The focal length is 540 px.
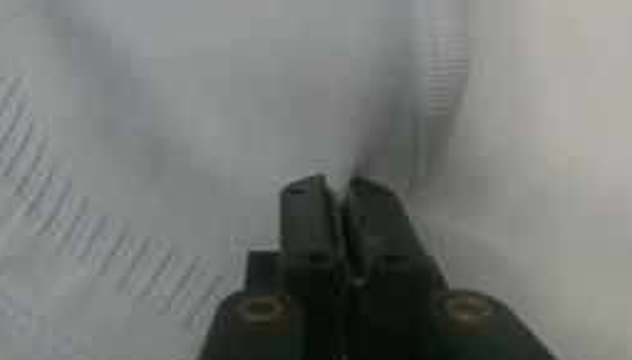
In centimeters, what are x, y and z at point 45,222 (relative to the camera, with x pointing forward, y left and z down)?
(15.7, 8.1, 1.3)

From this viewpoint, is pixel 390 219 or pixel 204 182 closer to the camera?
pixel 390 219

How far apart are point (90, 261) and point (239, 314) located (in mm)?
93

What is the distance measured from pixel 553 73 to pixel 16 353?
16.7cm

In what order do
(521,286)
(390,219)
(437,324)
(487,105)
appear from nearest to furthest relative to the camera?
(437,324), (390,219), (521,286), (487,105)

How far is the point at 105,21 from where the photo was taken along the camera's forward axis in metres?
0.189

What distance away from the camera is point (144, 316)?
0.132m

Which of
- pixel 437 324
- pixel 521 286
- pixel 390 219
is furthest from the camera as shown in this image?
pixel 521 286

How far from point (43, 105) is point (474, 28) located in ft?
0.467

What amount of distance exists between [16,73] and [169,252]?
93 mm

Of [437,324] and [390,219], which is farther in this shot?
[390,219]

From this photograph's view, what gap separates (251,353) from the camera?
0.208 feet

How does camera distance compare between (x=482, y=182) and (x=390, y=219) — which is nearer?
(x=390, y=219)

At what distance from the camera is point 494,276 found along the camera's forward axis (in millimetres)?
140

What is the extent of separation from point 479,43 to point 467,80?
0.053 feet

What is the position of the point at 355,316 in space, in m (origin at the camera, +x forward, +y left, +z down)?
(0.082, -0.006, 0.021)

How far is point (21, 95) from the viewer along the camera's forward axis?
0.179 m

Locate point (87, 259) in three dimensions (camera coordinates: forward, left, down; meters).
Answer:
(0.149, 0.065, 0.023)

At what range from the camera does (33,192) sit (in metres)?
0.161

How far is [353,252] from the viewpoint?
0.296 ft

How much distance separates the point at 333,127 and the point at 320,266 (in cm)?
8.9

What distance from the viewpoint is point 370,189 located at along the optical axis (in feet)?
0.377

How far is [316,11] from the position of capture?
7.08 inches
